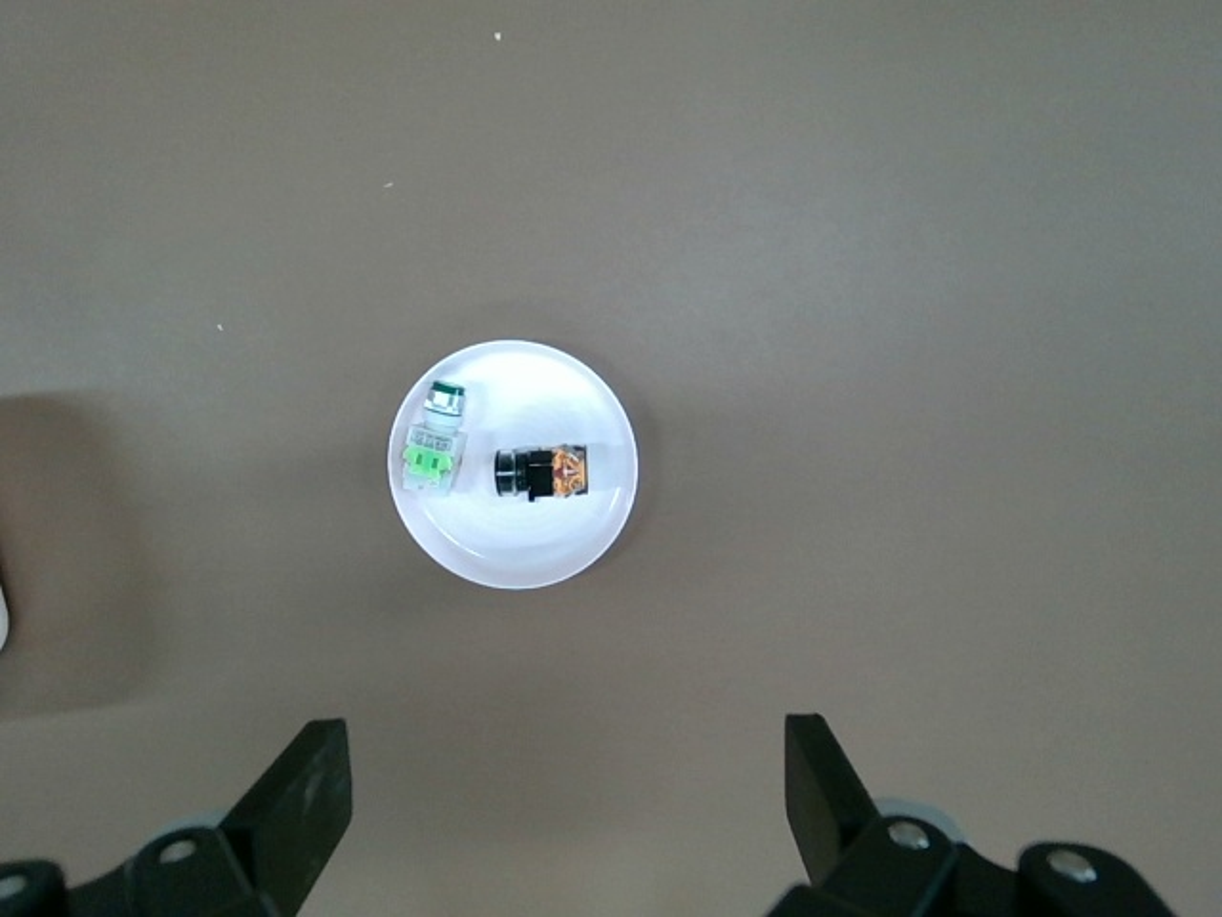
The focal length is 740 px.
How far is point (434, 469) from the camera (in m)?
0.533
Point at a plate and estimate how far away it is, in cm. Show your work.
Location: (531, 396)
Opposite edges: (388, 464), (636, 464)
Apparent size = 636 - 388 = 248 px
Physical size ~ 18.4 cm
Distance = focal length * physical size / apparent size = 740 * 18.4 / 248 = 54.9 cm
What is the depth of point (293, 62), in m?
0.522
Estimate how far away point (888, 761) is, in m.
0.580
